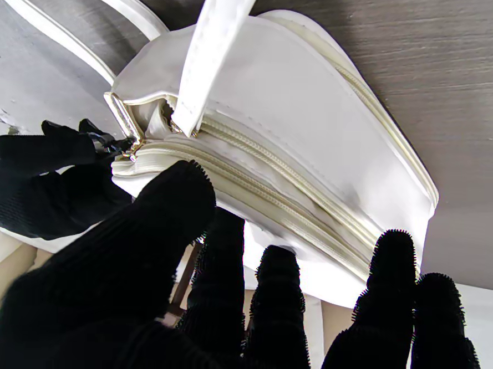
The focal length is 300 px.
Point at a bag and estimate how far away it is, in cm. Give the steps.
Location: (242, 96)
Edge pixels: (113, 180), (325, 32)
Size in the image = √((325 - 113)² + (180 - 32)²) = 259 px
True size ≈ 12.4 cm
Depth = focal length · true size / size in the image = 300 · 12.4 / 259 = 14.4 cm
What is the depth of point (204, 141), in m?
0.123
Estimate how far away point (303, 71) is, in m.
0.149
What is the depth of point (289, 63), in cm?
14.5
